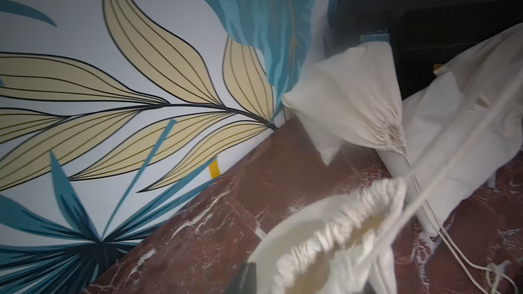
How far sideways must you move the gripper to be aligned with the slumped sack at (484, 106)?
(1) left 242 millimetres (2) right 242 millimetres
(2)
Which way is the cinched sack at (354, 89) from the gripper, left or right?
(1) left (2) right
(2)
